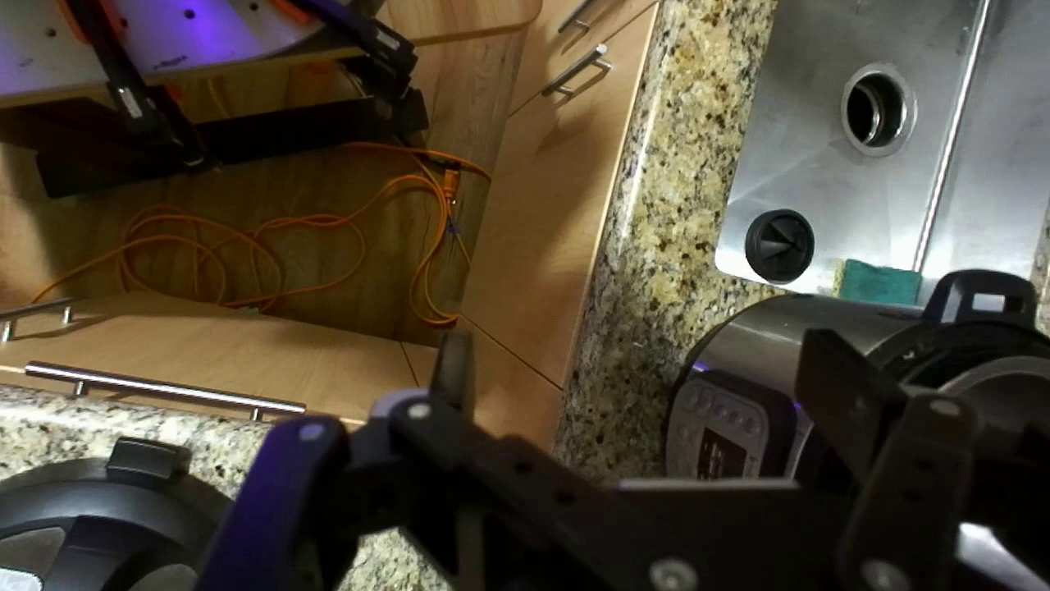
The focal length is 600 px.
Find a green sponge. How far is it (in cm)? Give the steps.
Location: (880, 282)
Endpoints: (839, 277), (918, 293)
Size in pixels = sqrt((918 - 839)^2 + (293 - 277)^2) = 81 px
Physical size ≈ 9.9 cm
Distance = focal length * physical size / size in pixels = 600 * 9.9 / 81 = 73.3 cm
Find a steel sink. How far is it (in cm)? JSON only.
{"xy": [787, 165], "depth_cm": 73.8}
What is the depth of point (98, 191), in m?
1.041
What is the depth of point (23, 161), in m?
1.015
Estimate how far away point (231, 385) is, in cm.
53.2
